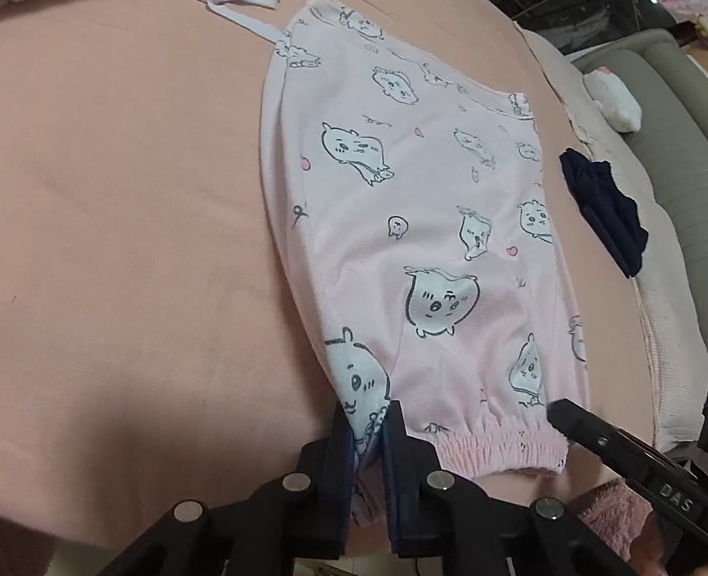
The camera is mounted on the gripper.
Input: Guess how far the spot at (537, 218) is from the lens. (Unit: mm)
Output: about 258 millimeters
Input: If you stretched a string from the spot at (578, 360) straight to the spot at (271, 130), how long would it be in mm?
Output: about 264 millimeters
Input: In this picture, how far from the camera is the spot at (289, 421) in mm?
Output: about 117 millimeters
